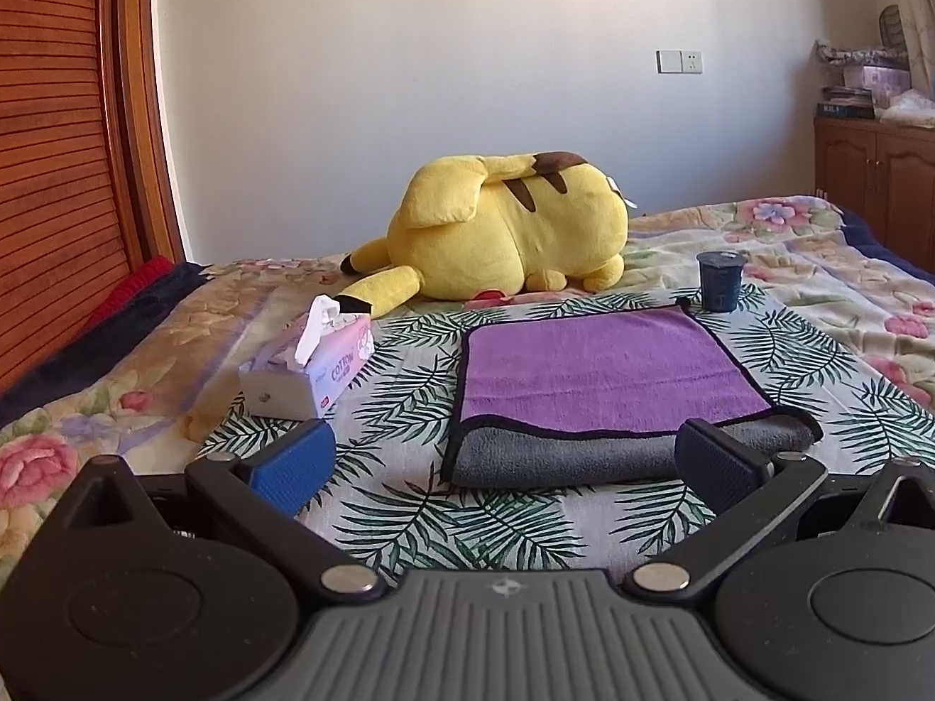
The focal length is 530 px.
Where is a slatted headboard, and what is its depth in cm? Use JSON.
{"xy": [60, 221], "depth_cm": 60.7}
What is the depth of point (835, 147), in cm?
164.7
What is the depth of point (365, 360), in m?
0.586
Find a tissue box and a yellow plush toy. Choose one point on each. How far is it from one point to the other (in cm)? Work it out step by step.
Tissue box: pixel (277, 387), depth ≈ 46.7 cm
Yellow plush toy: pixel (510, 224), depth ≈ 81.1 cm
Difference in the image plane ≈ 30.0 cm
Depth difference = 81.1 - 46.7 = 34.4 cm
Distance = sqrt(difference in the image plane^2 + depth difference^2) = sqrt(30.0^2 + 34.4^2) = 45.6 cm
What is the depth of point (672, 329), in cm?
59.8
